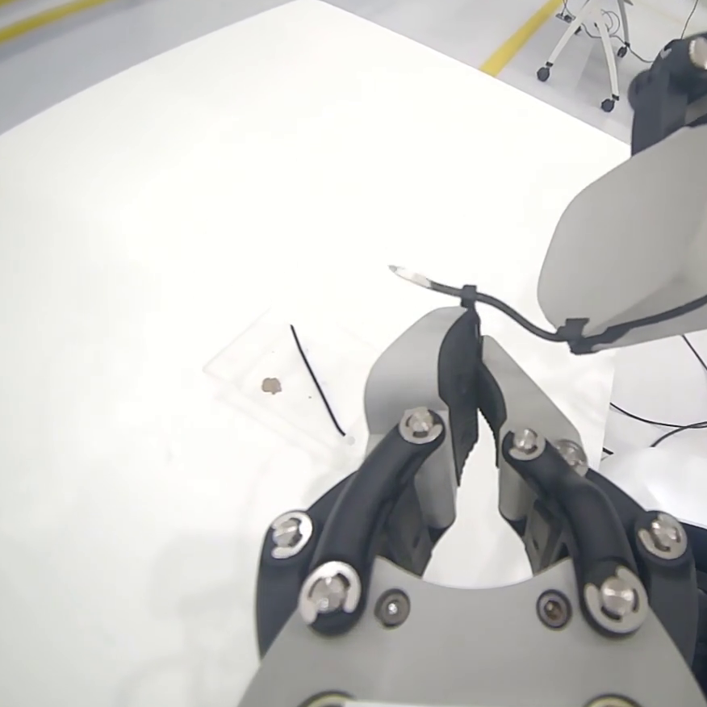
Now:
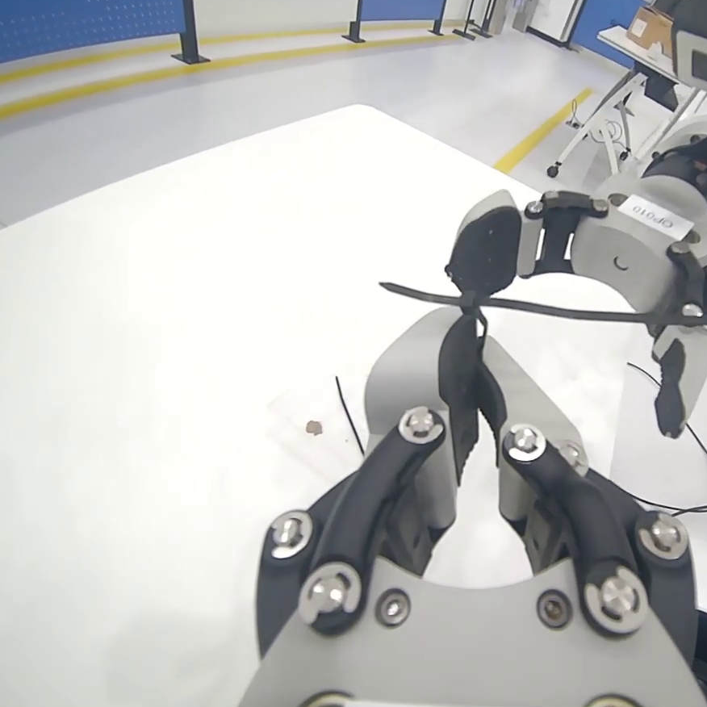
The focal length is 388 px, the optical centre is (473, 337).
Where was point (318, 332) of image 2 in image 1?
[269, 275]
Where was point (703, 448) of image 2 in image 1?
[703, 365]
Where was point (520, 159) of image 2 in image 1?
[508, 60]
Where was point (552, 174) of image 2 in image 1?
[543, 77]
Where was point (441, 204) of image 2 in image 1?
[408, 114]
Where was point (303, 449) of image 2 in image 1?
[261, 411]
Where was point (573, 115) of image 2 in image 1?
[564, 5]
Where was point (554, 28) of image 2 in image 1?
out of view
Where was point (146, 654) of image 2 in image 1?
[106, 644]
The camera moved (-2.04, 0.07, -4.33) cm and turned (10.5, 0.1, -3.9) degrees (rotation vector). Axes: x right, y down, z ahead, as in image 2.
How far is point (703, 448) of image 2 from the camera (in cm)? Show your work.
Match in image 1: (703, 365)
Lens distortion: small
With the camera's turn undone = (703, 365) rotated by (-10.5, -0.1, 3.9) degrees = (705, 455)
Shift in y = 455 - 448 = 7 px, too small to triangulate
Estimated depth ≈ 130.8 cm
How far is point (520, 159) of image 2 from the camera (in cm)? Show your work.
Match in image 1: (508, 60)
Lens distortion: too large to triangulate
Estimated depth ≈ 241.0 cm
